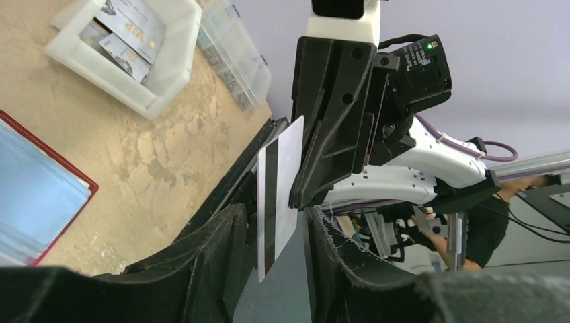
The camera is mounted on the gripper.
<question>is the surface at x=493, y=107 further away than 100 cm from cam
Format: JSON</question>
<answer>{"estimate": false}</answer>
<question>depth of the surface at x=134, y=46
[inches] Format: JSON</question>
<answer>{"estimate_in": 14}</answer>
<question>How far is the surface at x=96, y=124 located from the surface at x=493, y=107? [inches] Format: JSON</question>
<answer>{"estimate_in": 30}</answer>
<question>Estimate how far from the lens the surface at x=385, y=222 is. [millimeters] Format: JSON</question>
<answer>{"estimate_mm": 1525}</answer>
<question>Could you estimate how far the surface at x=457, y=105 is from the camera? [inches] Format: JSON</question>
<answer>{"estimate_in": 26}</answer>
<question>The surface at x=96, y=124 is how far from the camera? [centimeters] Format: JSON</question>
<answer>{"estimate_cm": 32}</answer>
